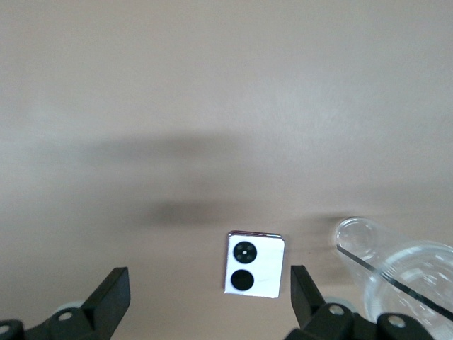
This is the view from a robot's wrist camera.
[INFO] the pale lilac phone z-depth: 36.9 cm
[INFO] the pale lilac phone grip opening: 7.6 cm
